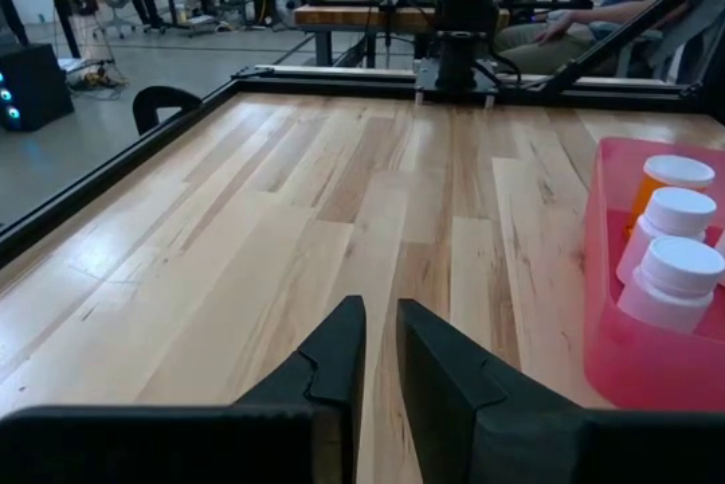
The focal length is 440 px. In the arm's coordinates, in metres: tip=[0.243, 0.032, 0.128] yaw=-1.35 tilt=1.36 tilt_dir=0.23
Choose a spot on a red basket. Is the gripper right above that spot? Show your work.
Red basket: at (657, 369)
Spot straight below the gripper: below the image
Error right in the image ≈ 0.144 m
Error up in the image ≈ 0.069 m
Image right, in the arm's axes = (cos(yaw), sin(yaw)) = (cos(-1.35), sin(-1.35)) = (0.219, -0.976)
Image up, in the arm's axes = (-sin(yaw), cos(yaw)) = (0.976, 0.219)
Move = error right × image right + error up × image up = 0.144 × (0.219, -0.976) + 0.069 × (0.976, 0.219) = (0.099, -0.125) m
Goal = tip + move = (0.243, 0.032) + (0.099, -0.125) = (0.342, -0.093) m
Length of the move = √(0.099² + (-0.125)²) = 0.159 m
Lined up (within 0.02 m)? 0.159 ≥ 0.02, so no
